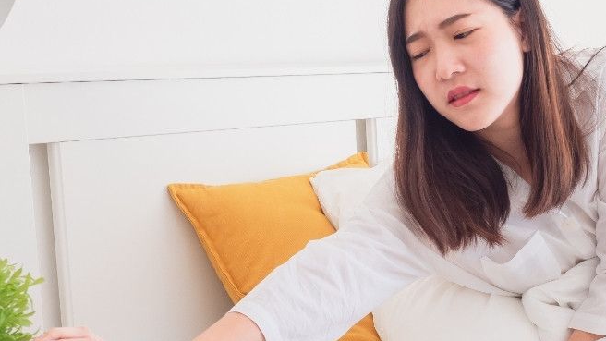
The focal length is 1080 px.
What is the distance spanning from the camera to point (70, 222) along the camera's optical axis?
171 cm

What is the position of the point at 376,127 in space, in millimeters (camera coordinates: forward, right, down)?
(2247, 153, -90)

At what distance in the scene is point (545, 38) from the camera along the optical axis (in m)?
1.57

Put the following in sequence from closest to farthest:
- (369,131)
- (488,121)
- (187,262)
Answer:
(488,121)
(187,262)
(369,131)

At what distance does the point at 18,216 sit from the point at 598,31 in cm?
199

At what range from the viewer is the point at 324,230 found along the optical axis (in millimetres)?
1892

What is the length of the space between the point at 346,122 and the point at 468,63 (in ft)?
2.35

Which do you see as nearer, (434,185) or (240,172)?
(434,185)

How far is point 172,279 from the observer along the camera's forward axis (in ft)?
6.03

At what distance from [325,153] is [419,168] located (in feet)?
1.88

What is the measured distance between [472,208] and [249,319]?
1.25ft

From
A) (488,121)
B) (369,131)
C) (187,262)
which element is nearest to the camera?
(488,121)

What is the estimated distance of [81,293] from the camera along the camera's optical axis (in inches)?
67.6

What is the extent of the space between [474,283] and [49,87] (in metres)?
0.72

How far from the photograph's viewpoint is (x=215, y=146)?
1.93 metres

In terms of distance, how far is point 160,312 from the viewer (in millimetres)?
1814

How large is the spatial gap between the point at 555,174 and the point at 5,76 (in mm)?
821

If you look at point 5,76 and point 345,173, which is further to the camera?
point 345,173

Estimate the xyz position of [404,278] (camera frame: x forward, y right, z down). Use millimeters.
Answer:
(1620, 153, 163)

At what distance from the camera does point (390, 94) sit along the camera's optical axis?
2267 mm

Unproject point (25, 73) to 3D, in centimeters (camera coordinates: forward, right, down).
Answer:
(164, -41, -14)

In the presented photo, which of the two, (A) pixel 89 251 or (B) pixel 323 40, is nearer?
(A) pixel 89 251

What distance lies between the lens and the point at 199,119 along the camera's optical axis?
1886 millimetres
